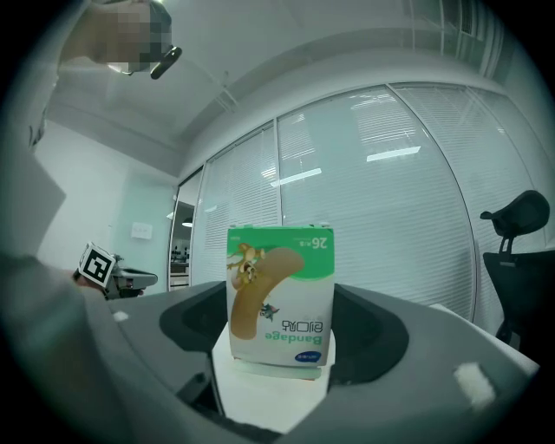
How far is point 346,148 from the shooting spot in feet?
2.242

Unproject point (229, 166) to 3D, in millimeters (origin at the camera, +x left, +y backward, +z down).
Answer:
(491, -1219, -537)

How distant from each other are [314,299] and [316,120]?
1124mm

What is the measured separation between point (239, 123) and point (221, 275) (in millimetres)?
1617

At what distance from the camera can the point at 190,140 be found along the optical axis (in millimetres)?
2003

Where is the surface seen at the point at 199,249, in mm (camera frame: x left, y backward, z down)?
(767, -1155, 294)

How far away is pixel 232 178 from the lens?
1.140 metres

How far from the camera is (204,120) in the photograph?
1709mm

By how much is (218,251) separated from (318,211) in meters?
0.837

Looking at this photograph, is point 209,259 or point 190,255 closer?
point 209,259

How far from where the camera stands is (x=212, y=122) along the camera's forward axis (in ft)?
5.805

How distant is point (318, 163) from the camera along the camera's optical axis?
2.474 feet

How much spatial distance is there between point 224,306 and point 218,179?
4.551ft

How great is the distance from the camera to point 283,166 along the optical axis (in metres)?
0.880

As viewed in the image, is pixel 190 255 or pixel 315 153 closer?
pixel 315 153

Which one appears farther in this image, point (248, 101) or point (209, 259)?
point (248, 101)

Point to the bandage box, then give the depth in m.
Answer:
[283, 295], 0.072 m

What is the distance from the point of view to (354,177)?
0.636 meters
